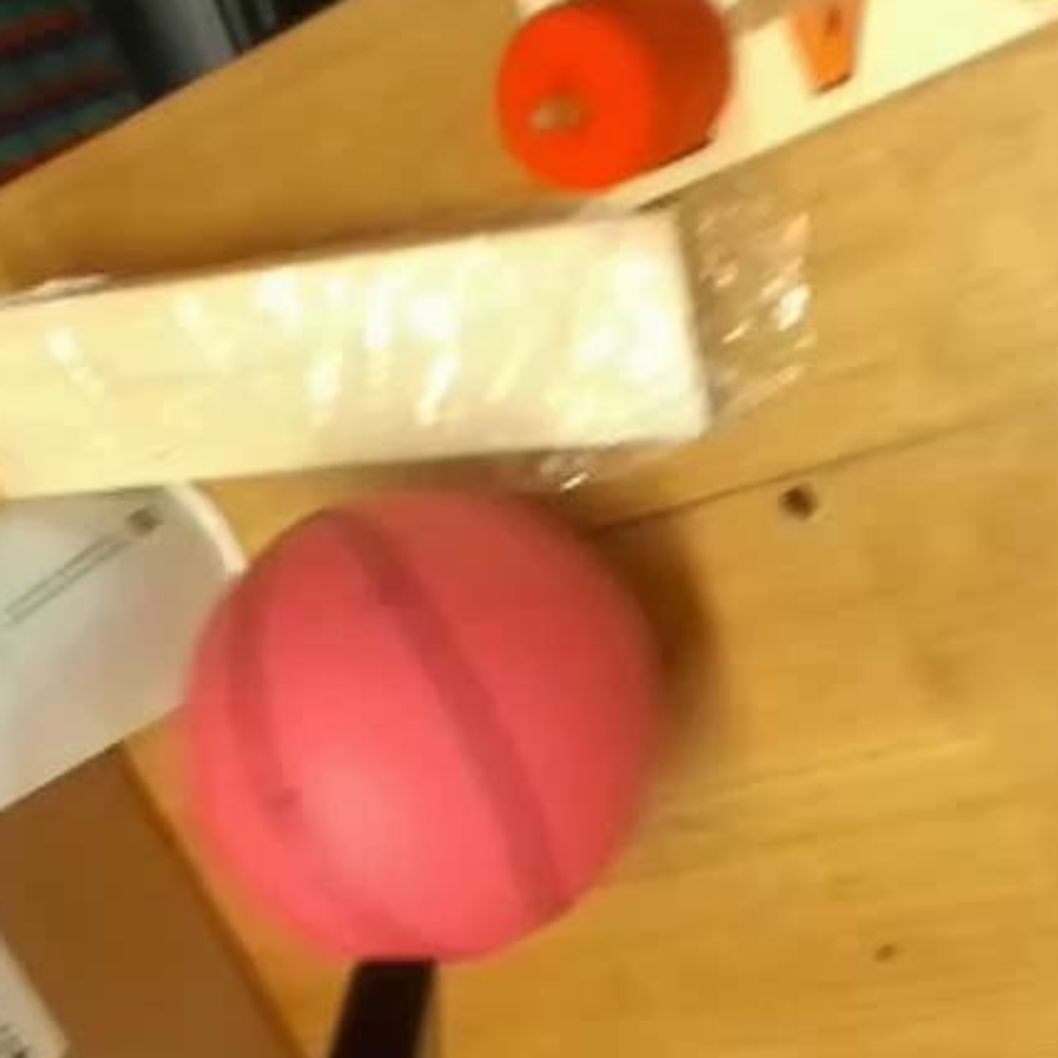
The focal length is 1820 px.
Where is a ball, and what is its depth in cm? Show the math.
Position in the image: (419, 704)
Opposite edges: (187, 725), (657, 725)
Size in the image = 657 - 187 = 470 px
Physical size ≈ 11.6 cm
Distance from the camera = focal length × physical size / size in the image = 1820 × 11.6 / 470 = 44.9 cm
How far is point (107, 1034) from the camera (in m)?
0.596
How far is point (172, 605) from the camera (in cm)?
53.1
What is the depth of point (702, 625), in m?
0.481
